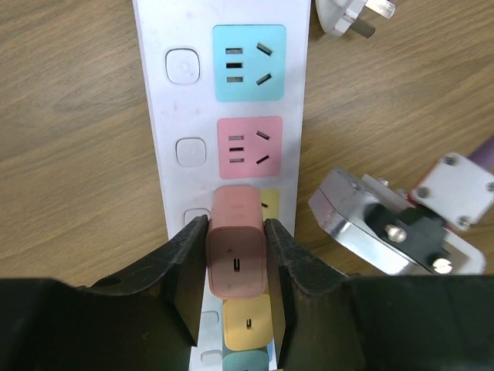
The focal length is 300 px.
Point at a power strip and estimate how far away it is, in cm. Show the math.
Pixel: (224, 62)
Opposite edges: (150, 118), (301, 118)
Apparent span = 301 - 150 = 151 px
Physical span ≈ 7.3 cm
Distance from the camera = focal length · physical span / apparent span = 300 · 7.3 / 151 = 14.5 cm
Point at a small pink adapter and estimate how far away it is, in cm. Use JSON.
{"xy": [235, 239], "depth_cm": 13.5}
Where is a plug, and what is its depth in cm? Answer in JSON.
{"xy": [338, 15], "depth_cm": 14.2}
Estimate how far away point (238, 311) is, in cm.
16.5
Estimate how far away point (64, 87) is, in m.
0.161
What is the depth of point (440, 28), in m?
0.179
